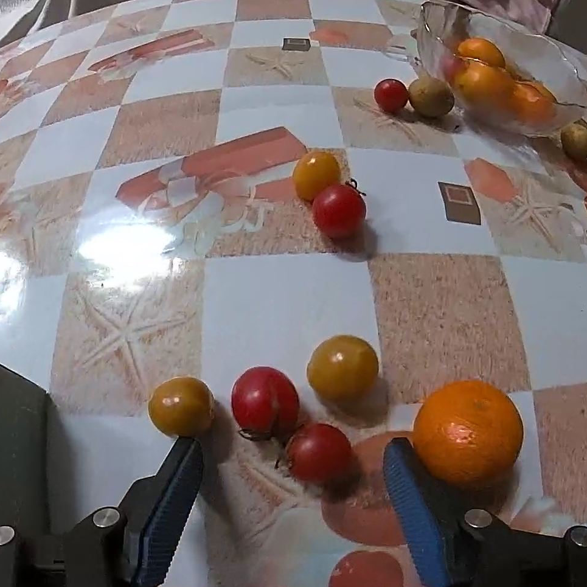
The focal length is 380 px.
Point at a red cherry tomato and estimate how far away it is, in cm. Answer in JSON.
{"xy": [320, 452], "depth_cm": 10.9}
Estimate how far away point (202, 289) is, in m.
0.143
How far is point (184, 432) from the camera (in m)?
0.114
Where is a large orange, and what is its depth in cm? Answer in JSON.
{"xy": [468, 433], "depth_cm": 9.8}
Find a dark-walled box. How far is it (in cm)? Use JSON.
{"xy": [17, 418], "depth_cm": 10.5}
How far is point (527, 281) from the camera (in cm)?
14.9
